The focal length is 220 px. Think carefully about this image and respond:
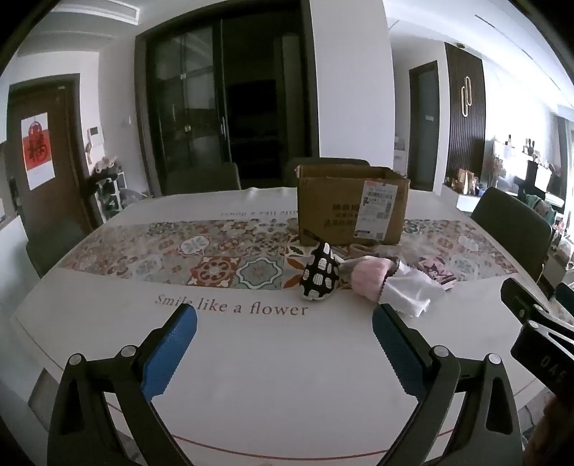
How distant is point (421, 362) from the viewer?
60 mm

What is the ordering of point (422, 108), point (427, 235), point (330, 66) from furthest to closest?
1. point (422, 108)
2. point (330, 66)
3. point (427, 235)

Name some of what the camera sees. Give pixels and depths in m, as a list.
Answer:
- patterned runner (201, 258): 0.467 m
- white cloth (412, 292): 0.283 m
- black-and-white patterned pouch (320, 275): 0.332 m
- pink cartoon-print pack (439, 272): 0.329 m
- white table (269, 358): 0.258 m
- open cardboard box (352, 206): 0.425 m

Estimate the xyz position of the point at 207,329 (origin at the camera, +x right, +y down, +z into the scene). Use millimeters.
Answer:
(-115, 129, 301)

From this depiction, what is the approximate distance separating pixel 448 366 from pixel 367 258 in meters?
0.28

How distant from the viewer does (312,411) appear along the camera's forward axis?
0.631 ft

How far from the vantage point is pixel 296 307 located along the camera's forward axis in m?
0.33

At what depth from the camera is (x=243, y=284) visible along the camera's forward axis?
0.39 m

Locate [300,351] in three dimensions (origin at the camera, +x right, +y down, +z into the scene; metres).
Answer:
(0.021, 0.141, 0.266)

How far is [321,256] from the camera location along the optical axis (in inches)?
13.10

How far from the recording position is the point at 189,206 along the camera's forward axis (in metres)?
0.78

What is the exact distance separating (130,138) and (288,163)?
1.73 meters

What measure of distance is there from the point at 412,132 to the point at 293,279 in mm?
3857

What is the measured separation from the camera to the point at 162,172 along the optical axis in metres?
1.80

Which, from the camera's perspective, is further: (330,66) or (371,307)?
(330,66)

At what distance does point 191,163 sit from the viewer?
1.78 meters

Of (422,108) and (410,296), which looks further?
(422,108)

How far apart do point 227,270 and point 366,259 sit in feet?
0.86
